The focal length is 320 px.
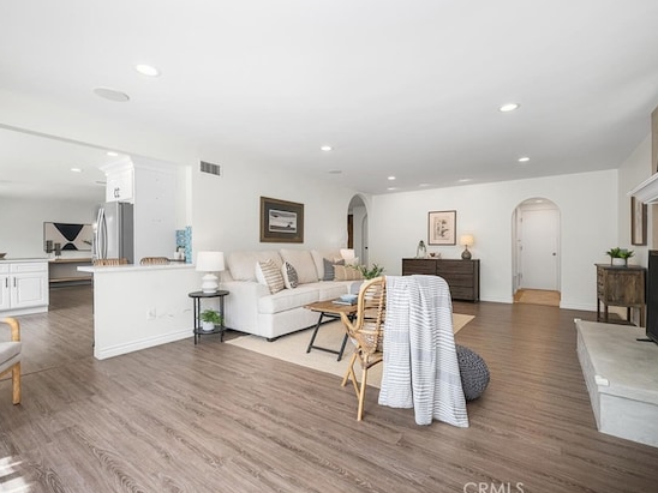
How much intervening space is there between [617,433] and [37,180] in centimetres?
902

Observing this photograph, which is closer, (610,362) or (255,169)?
(610,362)

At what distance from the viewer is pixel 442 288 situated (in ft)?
6.88

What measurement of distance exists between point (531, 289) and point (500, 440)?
25.4ft

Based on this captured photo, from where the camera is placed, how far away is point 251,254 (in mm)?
4654

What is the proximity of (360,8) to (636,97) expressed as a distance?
2.69 metres

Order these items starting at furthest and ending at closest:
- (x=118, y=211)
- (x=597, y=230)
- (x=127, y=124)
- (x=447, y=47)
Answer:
(x=597, y=230)
(x=118, y=211)
(x=127, y=124)
(x=447, y=47)

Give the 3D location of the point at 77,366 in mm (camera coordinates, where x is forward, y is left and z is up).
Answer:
(3137, 2382, -1136)

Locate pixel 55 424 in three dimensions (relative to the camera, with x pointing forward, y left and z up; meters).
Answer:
(2.14, 1.76, -1.15)

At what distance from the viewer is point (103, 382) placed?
2.77m

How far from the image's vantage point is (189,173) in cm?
419

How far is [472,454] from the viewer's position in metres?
1.74

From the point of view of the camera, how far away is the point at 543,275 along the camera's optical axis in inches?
322

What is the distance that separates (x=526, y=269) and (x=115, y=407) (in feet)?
30.0

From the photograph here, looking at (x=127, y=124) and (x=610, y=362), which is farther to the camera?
(x=127, y=124)

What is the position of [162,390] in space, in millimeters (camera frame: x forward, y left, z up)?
(2604, 1316, -1141)

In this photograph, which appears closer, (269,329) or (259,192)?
(269,329)

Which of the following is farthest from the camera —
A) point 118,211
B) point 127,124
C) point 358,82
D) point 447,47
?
point 118,211

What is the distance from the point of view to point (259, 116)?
3.23 m

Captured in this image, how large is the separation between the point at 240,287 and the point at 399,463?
295 centimetres

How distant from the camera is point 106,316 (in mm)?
3360

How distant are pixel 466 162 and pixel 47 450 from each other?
5.38m

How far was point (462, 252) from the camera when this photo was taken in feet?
22.4
